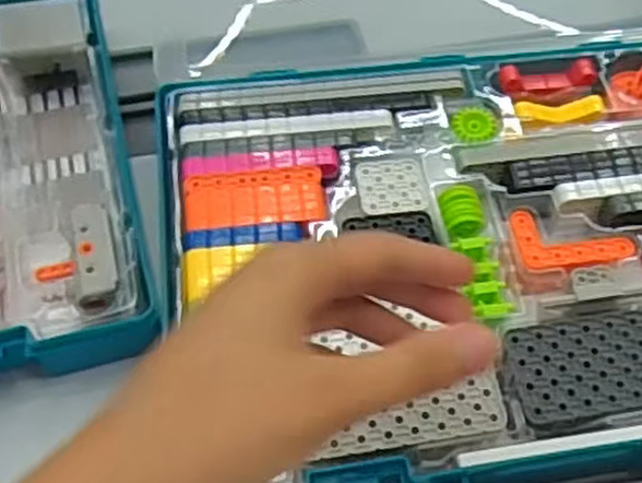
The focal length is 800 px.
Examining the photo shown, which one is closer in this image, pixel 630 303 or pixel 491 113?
pixel 630 303

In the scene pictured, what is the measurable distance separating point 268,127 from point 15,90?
16.9 cm

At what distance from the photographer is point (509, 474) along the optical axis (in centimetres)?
36.8

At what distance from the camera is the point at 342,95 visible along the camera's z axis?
0.490 meters

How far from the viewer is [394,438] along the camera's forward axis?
37.0cm

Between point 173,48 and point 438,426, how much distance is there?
303mm

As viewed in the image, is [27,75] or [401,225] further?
[27,75]

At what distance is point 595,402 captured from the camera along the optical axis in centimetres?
37.8

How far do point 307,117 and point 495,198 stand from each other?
0.123m

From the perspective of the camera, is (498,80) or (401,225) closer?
(401,225)

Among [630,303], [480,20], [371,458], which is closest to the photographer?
[371,458]

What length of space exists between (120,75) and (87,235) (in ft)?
0.533

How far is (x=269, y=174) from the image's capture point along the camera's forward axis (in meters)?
0.456

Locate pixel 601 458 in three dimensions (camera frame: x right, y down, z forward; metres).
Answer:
(0.132, 0.102, 0.371)

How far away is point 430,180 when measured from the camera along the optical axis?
454 millimetres

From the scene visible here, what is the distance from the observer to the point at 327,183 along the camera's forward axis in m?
0.453

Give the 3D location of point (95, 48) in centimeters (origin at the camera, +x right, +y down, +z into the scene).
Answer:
(-13.9, -11.9, 50.2)

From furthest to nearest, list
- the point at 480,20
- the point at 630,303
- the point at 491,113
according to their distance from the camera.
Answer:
the point at 480,20
the point at 491,113
the point at 630,303

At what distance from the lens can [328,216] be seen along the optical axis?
0.442m

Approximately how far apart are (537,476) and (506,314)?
83 millimetres

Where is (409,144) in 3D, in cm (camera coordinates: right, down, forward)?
(5.3, -5.7, 46.9)

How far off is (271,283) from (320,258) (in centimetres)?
2.0

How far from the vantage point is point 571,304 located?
41.1 centimetres
